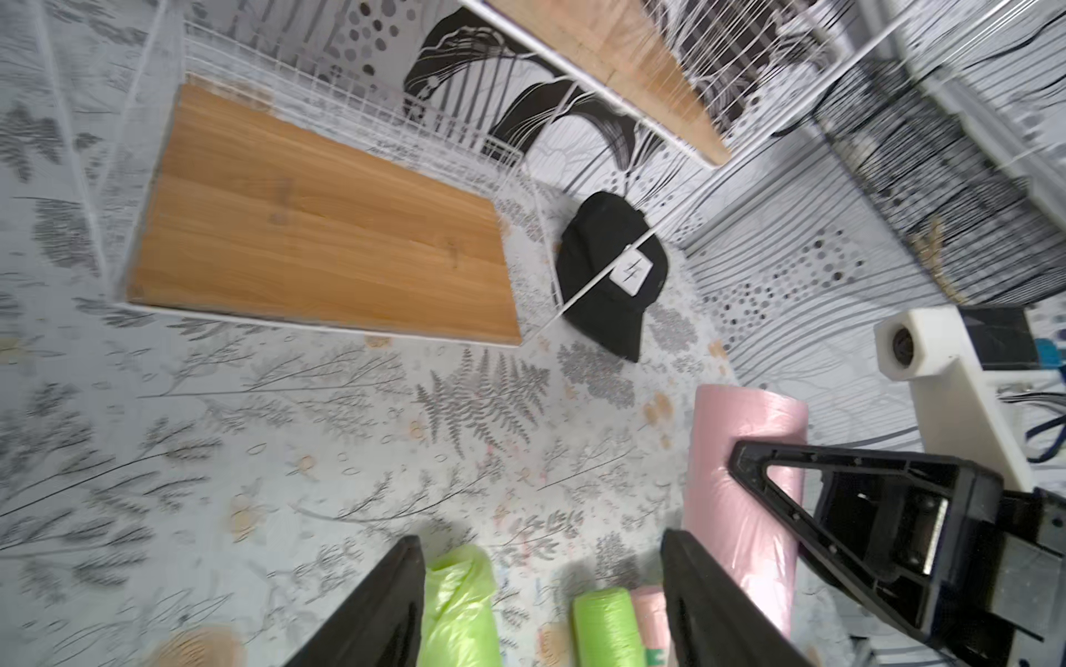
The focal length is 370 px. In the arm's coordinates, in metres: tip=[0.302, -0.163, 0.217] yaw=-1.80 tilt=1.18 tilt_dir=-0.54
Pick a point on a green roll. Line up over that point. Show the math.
Green roll: pixel (605, 619)
Where the gripper would land: (340, 589)
Offset right in the picture ≈ 0.194 m
Offset up in the picture ≈ -0.014 m
Picture right, in the arm's axes = (cos(yaw), sin(yaw)) = (cos(-1.80), sin(-1.80)) = (-0.227, -0.974)
Picture up, in the arm's axes = (-sin(yaw), cos(yaw)) = (0.974, -0.227)
Move = offset right × picture right + offset up × picture up = 0.194 × (-0.227, -0.974) + (-0.014) × (0.974, -0.227) = (-0.058, -0.186) m
Goal = tip + move = (0.302, -0.163) + (-0.058, -0.186) = (0.244, -0.349) m
Distance to move = √((-0.058)² + (-0.186)²) = 0.195 m
Lined up to begin with (within 0.02 m)? 0.195 ≥ 0.02, so no
